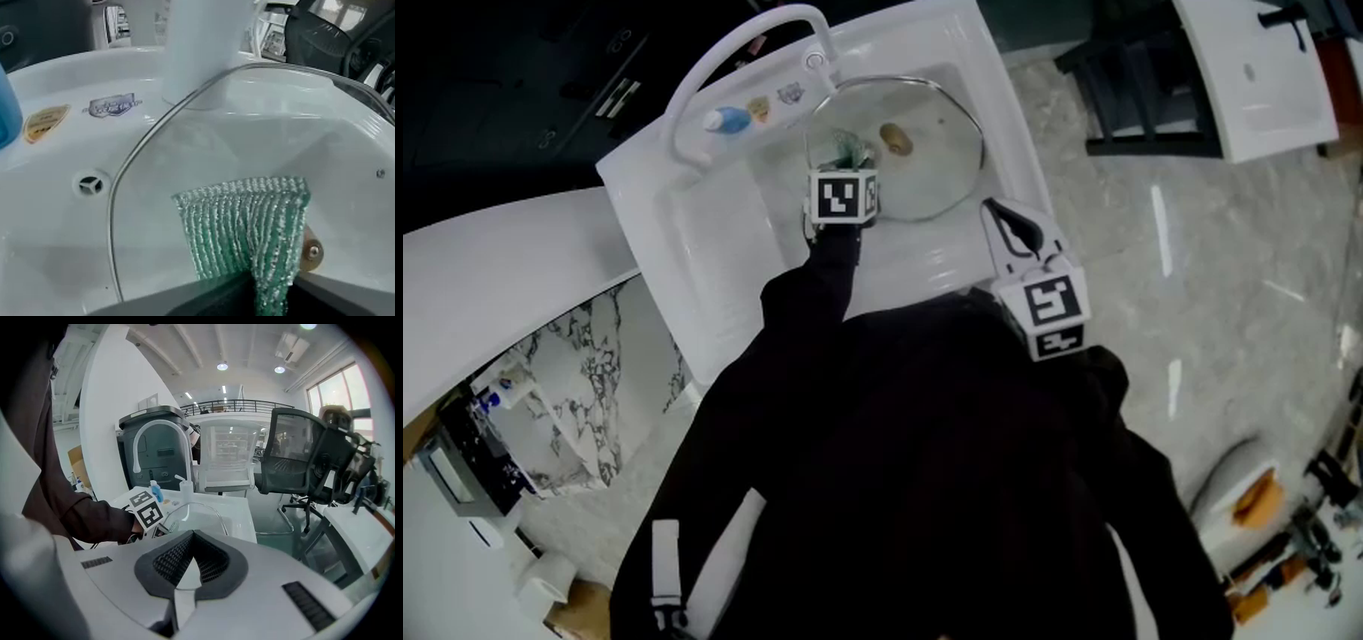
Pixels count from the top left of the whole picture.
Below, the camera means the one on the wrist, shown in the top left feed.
Distance of the spot at (226, 130) from the lens in mm? Roughly is fine. -> Approximately 144 millimeters
Compute the depth of the spot at (283, 286) in camera coordinates. (in mm) Roughly is fine. -> Approximately 63 millimeters
please estimate depth for the spot at (345, 194)
(in mm) Roughly is fine. -> Approximately 175 millimeters
Please estimate how far the spot at (204, 261) lies from the spot at (226, 130). (in mm) Roughly is fine. -> Approximately 100 millimeters
Quick one: how much further out is the spot at (385, 229) than the spot at (204, 261) in mm? Roughly is fine. -> Approximately 20 millimeters
Is the spot at (237, 97) more remote from the camera than the spot at (179, 80)? -> Yes
